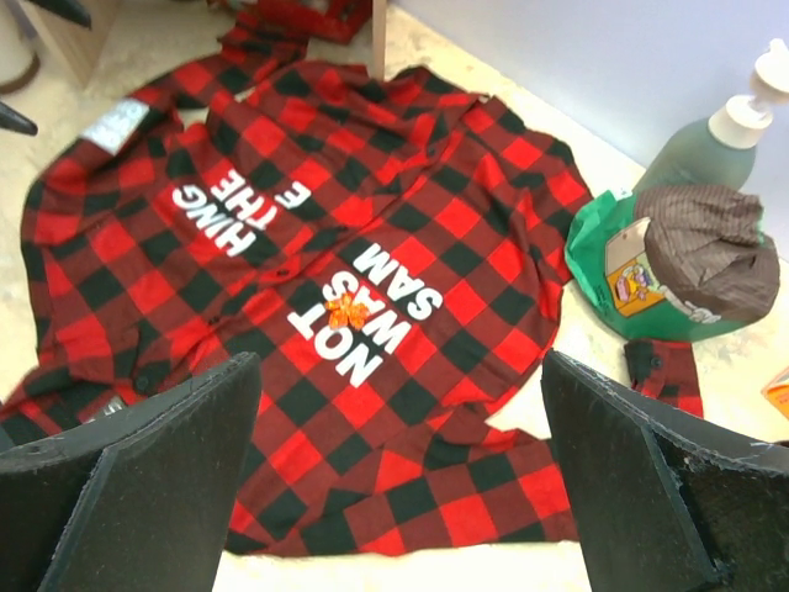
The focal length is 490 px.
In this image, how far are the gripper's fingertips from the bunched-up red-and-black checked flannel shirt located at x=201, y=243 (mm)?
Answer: ~436 mm.
